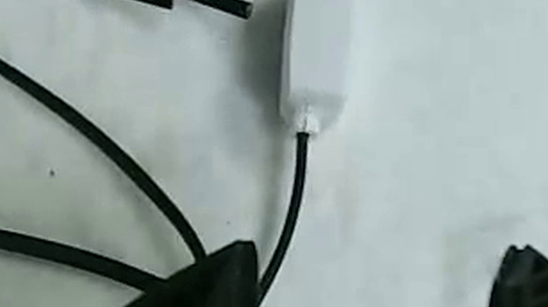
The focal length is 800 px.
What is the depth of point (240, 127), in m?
0.243
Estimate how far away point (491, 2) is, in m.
0.265
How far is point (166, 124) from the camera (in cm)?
24.1
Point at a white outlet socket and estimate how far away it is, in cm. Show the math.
Location: (320, 34)
Endpoints: (285, 32), (352, 37)
Apparent span = sqrt((352 - 285)**2 + (37 - 32)**2) = 67 px
Actual span ~ 1.9 cm
Depth = focal length * actual span / apparent span = 800 * 1.9 / 67 = 22.7 cm
